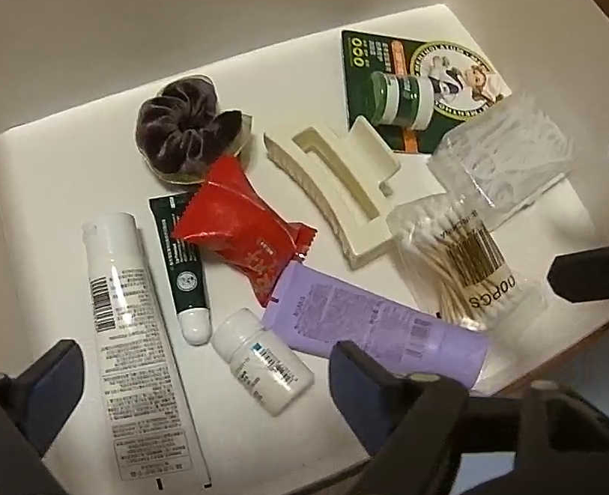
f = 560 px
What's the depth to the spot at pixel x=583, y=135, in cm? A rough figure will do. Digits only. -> 31
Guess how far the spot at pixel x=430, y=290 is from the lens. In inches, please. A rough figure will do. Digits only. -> 11
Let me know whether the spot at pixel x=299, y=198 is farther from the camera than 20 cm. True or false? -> True
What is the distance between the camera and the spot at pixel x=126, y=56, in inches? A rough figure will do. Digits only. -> 12
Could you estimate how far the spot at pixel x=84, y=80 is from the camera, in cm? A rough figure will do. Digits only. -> 29
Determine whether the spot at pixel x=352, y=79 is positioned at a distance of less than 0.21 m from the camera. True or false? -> False
